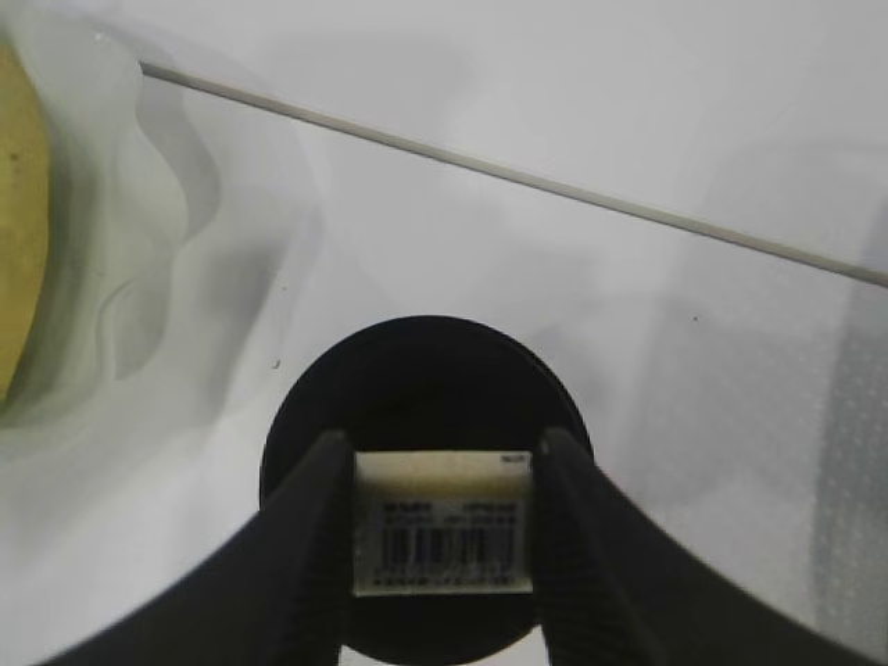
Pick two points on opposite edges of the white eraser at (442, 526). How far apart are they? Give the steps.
Real span: about 2.3 cm
Endpoints: (442, 451), (442, 594)
Span in the image = 594 - 451 = 143 px
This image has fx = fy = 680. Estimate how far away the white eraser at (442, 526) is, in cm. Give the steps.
Depth = focal length * real span / span in the image = 680 * 2.3 / 143 = 10.9 cm
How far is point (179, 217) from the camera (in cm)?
25.9
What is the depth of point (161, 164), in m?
0.258
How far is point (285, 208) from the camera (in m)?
0.305
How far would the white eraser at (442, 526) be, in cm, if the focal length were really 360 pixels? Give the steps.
Depth = focal length * real span / span in the image = 360 * 2.3 / 143 = 5.8 cm
